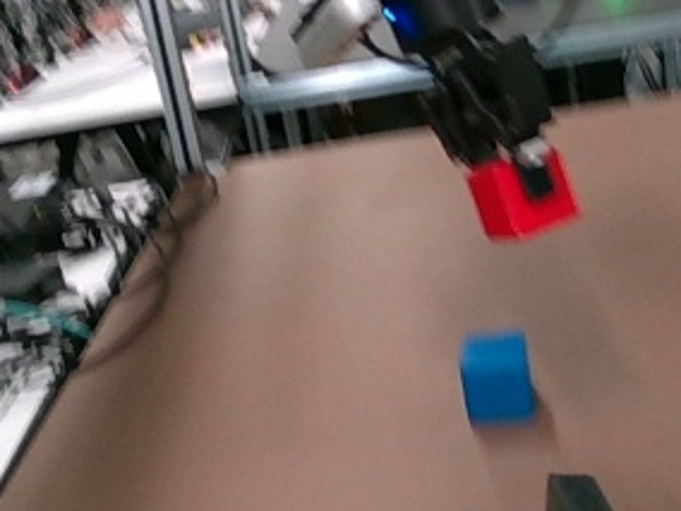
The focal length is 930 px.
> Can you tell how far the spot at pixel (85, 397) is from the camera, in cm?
That's 84.9 centimeters.
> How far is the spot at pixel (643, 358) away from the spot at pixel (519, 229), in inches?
Roughly 8.5 inches.
